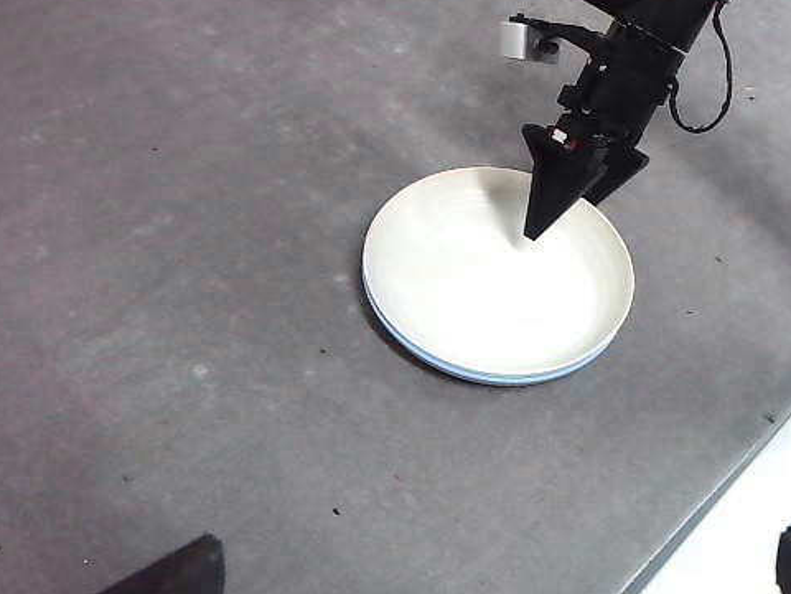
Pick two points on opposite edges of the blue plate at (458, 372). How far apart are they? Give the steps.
True size ≈ 20.1 cm
Edge pixels: (371, 219), (616, 335)
Apparent size = sqrt((616 - 371)^2 + (335 - 219)^2) = 271 px
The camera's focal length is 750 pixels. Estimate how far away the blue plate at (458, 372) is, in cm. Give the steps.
Depth = focal length * true size / apparent size = 750 * 20.1 / 271 = 55.6 cm
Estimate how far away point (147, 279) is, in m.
0.529
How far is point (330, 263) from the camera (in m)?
0.568
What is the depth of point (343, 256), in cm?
57.5
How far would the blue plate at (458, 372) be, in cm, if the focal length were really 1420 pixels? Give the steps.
Depth = focal length * true size / apparent size = 1420 * 20.1 / 271 = 105.3 cm
